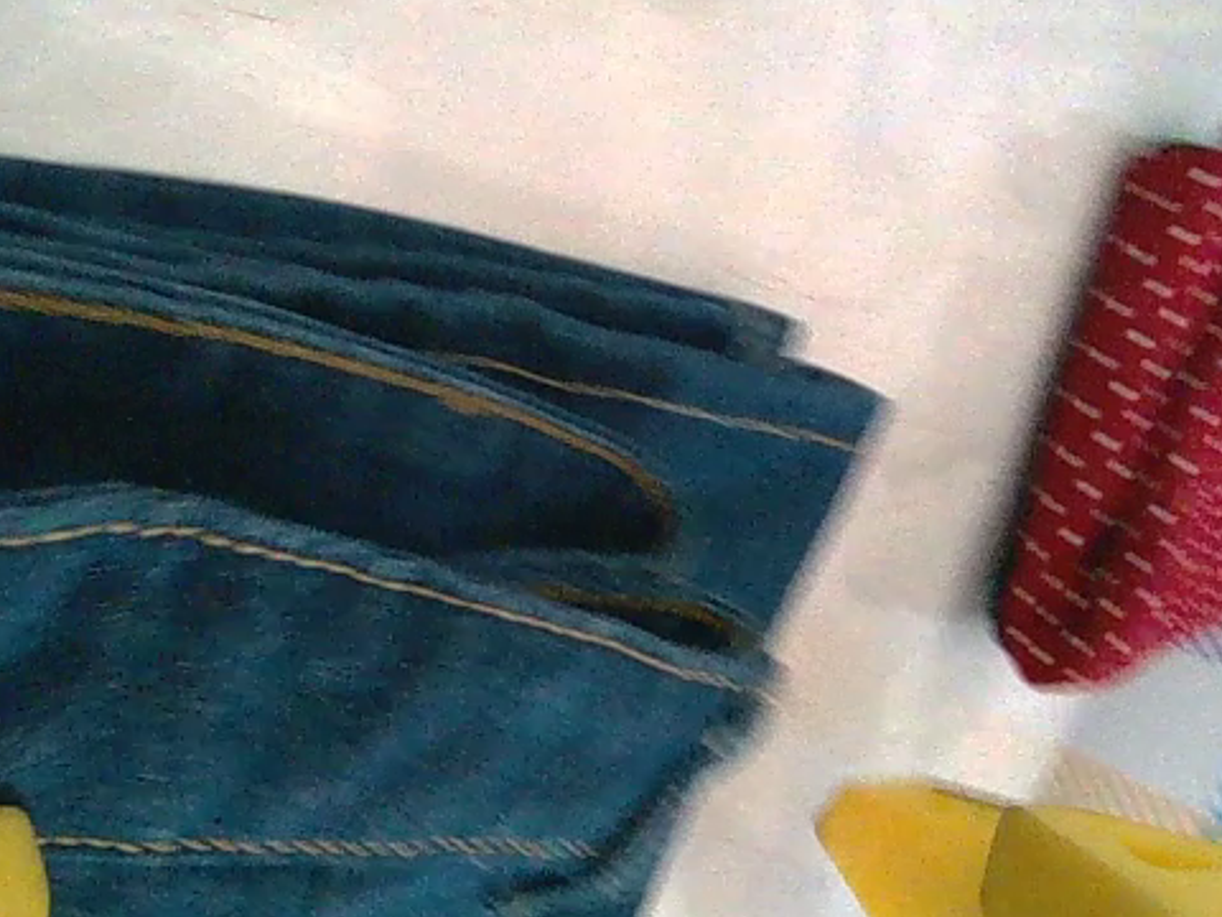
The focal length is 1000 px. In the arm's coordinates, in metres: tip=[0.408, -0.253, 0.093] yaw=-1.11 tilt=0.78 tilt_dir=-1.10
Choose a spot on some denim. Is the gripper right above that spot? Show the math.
Denim: pixel (324, 554)
Where the gripper would land: (300, 698)
Offset right in the image ≈ 0.005 m
Offset up in the image ≈ 0.017 m
Image right, in the arm's axes = (cos(yaw), sin(yaw)) = (cos(-1.11), sin(-1.11)) = (0.445, -0.896)
Image up, in the arm's axes = (-sin(yaw), cos(yaw)) = (0.896, 0.445)
Move = offset right × image right + offset up × image up = 0.005 × (0.445, -0.896) + 0.017 × (0.896, 0.445) = (0.017, 0.003) m
Target = tip + move = (0.408, -0.253) + (0.017, 0.003) = (0.425, -0.250) m
Length of the move = √(0.017² + 0.003²) = 0.017 m
Lined up (within 0.02 m)? 0.017 < 0.02, so yes
